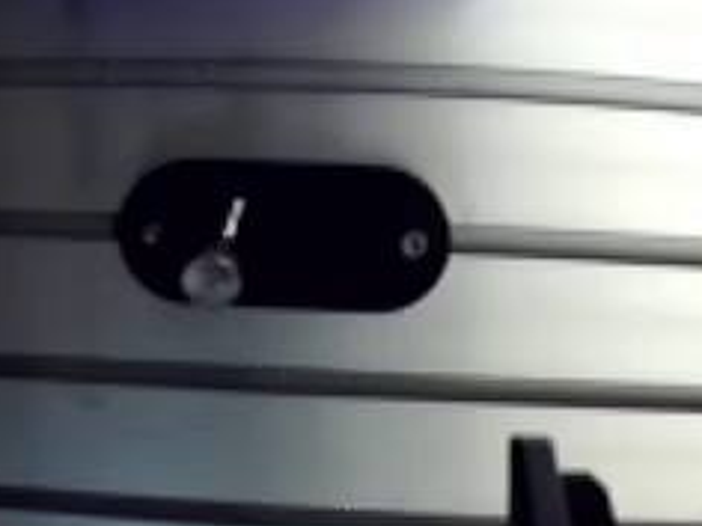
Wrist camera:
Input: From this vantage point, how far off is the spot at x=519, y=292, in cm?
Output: It's 36.3 cm away.
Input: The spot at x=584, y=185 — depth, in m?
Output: Maybe 0.354 m.
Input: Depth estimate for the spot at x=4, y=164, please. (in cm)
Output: Close to 36.5 cm.
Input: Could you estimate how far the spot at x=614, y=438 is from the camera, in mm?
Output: It's 372 mm away.
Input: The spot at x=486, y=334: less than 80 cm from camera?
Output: yes
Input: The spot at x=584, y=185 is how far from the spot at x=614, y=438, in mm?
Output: I'd say 87 mm.
